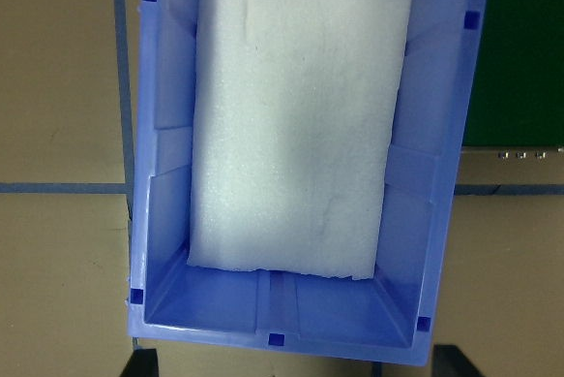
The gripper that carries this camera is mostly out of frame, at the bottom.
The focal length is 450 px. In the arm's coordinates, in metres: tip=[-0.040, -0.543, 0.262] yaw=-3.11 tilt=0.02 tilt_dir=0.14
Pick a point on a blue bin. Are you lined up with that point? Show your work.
Blue bin: pixel (377, 319)
Going straight down, the gripper lands at: (279, 232)
Error right in the picture ≈ 0.072 m
Error up in the picture ≈ -0.055 m
Picture right, in the arm's axes = (cos(yaw), sin(yaw)) = (cos(-3.11), sin(-3.11)) = (-1.000, -0.032)
Picture up, in the arm's axes = (-sin(yaw), cos(yaw)) = (0.032, -1.000)
Move = error right × picture right + error up × picture up = 0.072 × (-1.000, -0.032) + (-0.055) × (0.032, -1.000) = (-0.074, 0.053) m
New position = tip + move = (-0.040, -0.543) + (-0.074, 0.053) = (-0.114, -0.490) m
Length of the move = √((-0.074)² + 0.053²) = 0.091 m
Lined up (within 0.02 m)? 0.091 ≥ 0.02, so no
